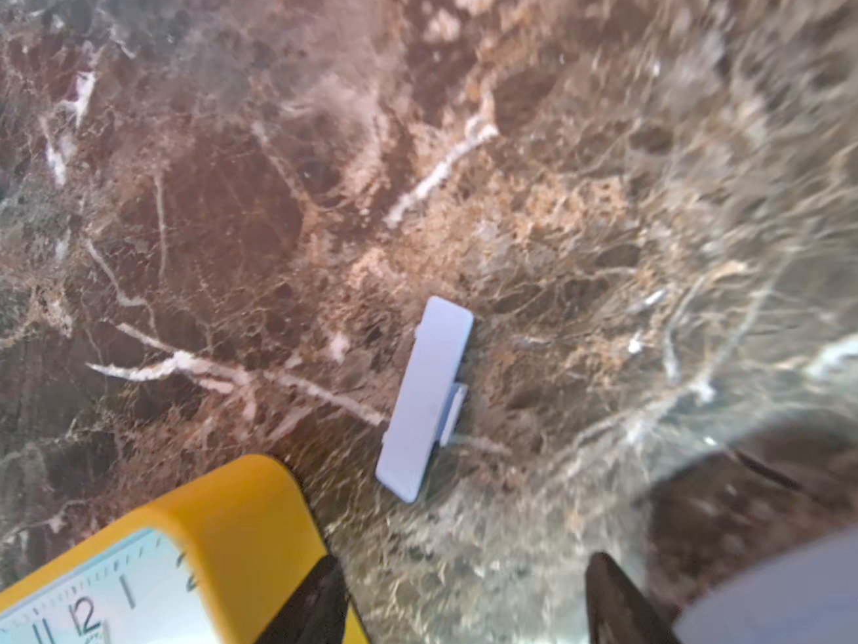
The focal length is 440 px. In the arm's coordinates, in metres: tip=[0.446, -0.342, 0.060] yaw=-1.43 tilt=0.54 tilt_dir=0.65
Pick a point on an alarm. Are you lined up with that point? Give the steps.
Alarm: pixel (256, 563)
Where the gripper would land: (497, 506)
Offset right in the image ≈ -0.065 m
Offset up in the image ≈ -0.013 m
Image right, in the arm's axes = (cos(yaw), sin(yaw)) = (cos(-1.43), sin(-1.43)) = (0.140, -0.990)
Image up, in the arm's axes = (-sin(yaw), cos(yaw)) = (0.990, 0.140)
Move = offset right × image right + offset up × image up = -0.065 × (0.140, -0.990) + (-0.013) × (0.990, 0.140) = (-0.022, 0.063) m
Target = tip + move = (0.446, -0.342) + (-0.022, 0.063) = (0.424, -0.279) m
Length of the move = √((-0.022)² + 0.063²) = 0.067 m
Lined up (within 0.02 m)? 0.067 ≥ 0.02, so no
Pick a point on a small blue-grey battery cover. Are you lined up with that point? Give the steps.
Small blue-grey battery cover: pixel (426, 398)
Where the gripper would land: (497, 506)
Offset right in the image ≈ -0.022 m
Offset up in the image ≈ 0.029 m
Image right, in the arm's axes = (cos(yaw), sin(yaw)) = (cos(-1.43), sin(-1.43)) = (0.140, -0.990)
Image up, in the arm's axes = (-sin(yaw), cos(yaw)) = (0.990, 0.140)
Move = offset right × image right + offset up × image up = -0.022 × (0.140, -0.990) + 0.029 × (0.990, 0.140) = (0.026, 0.026) m
Target = tip + move = (0.446, -0.342) + (0.026, 0.026) = (0.472, -0.316) m
Length of the move = √(0.026² + 0.026²) = 0.037 m
Lined up (within 0.02 m)? 0.037 ≥ 0.02, so no
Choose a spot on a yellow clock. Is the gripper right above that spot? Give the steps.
Yellow clock: pixel (135, 600)
Where the gripper would land: (497, 506)
Offset right in the image ≈ -0.096 m
Offset up in the image ≈ -0.022 m
Image right, in the arm's axes = (cos(yaw), sin(yaw)) = (cos(-1.43), sin(-1.43)) = (0.140, -0.990)
Image up, in the arm's axes = (-sin(yaw), cos(yaw)) = (0.990, 0.140)
Move = offset right × image right + offset up × image up = -0.096 × (0.140, -0.990) + (-0.022) × (0.990, 0.140) = (-0.035, 0.092) m
Target = tip + move = (0.446, -0.342) + (-0.035, 0.092) = (0.411, -0.250) m
Length of the move = √((-0.035)² + 0.092²) = 0.098 m
Lined up (within 0.02 m)? 0.098 ≥ 0.02, so no
